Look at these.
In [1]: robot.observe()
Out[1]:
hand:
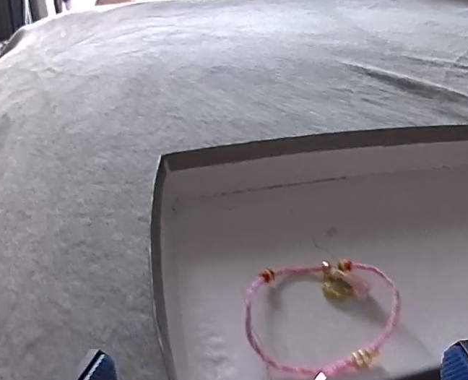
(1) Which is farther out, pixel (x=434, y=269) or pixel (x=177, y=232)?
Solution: pixel (x=177, y=232)
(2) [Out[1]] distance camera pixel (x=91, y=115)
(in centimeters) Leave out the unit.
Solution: 44.5
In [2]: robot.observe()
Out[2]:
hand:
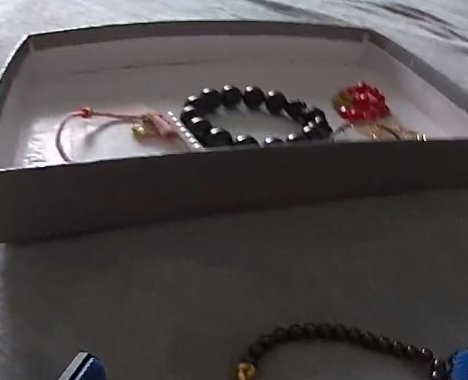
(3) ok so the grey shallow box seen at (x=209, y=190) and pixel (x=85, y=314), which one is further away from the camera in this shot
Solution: grey shallow box seen at (x=209, y=190)
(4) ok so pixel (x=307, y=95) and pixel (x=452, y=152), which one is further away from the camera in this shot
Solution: pixel (x=307, y=95)
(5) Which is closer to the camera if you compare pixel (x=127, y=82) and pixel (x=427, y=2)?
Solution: pixel (x=127, y=82)
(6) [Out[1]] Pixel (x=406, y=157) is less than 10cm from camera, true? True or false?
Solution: false
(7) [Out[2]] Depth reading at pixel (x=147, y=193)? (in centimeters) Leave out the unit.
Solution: 18.1
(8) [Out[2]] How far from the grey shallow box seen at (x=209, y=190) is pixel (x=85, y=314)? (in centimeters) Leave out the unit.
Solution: 7.3
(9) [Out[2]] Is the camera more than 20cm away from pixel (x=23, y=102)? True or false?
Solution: true
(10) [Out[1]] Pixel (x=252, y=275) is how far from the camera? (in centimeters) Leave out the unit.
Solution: 23.9
